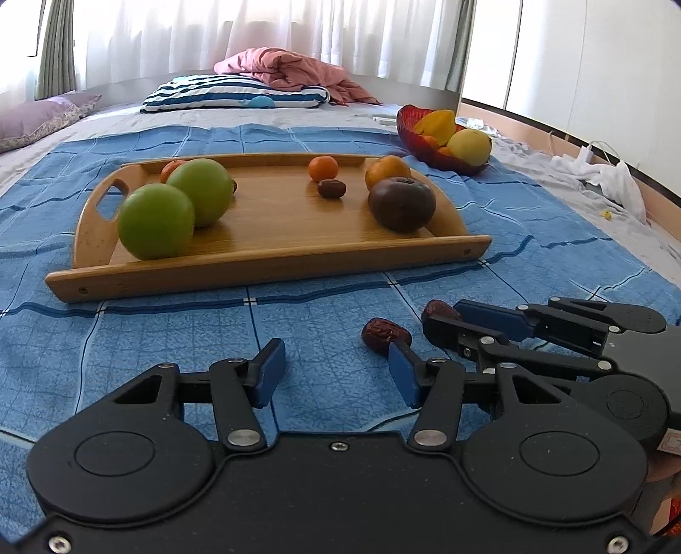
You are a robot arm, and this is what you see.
The distance from the camera to the surface at (105, 217) is 0.246 m.
When the surface at (87, 232) and the surface at (168, 152) are compared by camera distance, the farther is the surface at (168, 152).
Taking depth into account, the surface at (147, 385) and the surface at (282, 232) are 0.207 m apart.
